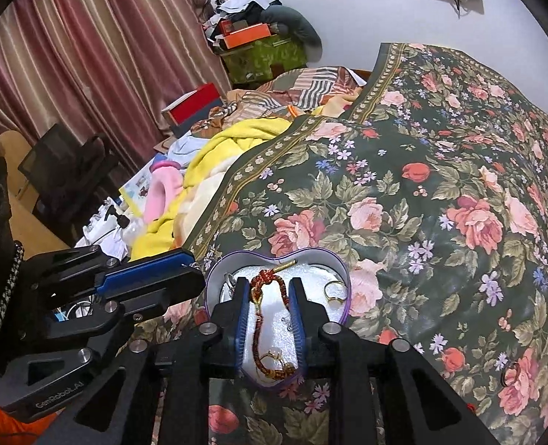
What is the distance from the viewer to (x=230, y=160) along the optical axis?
32.7cm

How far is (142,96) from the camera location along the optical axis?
121.9 cm

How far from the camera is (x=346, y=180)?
0.22 m

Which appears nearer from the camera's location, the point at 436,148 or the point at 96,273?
the point at 96,273

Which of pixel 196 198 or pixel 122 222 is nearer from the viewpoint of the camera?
pixel 196 198

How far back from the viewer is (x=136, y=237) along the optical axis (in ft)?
1.41

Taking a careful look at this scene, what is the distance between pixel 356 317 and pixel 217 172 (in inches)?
10.85

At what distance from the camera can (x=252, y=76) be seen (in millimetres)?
1324

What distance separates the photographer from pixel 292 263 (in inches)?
6.30

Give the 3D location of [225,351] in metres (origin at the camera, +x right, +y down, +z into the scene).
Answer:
(-0.016, 0.044, 0.068)

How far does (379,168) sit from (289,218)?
0.357ft

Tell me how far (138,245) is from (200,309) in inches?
12.01

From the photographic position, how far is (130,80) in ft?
3.59

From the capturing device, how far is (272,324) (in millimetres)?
137

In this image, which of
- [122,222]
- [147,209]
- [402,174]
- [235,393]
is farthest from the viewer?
[147,209]

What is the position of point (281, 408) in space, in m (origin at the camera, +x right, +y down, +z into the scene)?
(0.007, 0.132, 0.123)

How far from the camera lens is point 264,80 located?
4.221 ft

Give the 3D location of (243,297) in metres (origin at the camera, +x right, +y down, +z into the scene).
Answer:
(-0.014, 0.034, 0.099)

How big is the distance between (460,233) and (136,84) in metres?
1.77

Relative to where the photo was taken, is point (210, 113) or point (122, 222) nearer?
point (122, 222)

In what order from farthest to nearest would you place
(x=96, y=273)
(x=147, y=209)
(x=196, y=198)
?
1. (x=147, y=209)
2. (x=196, y=198)
3. (x=96, y=273)

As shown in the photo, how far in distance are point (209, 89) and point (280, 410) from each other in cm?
120.4

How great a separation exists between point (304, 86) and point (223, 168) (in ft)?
2.44
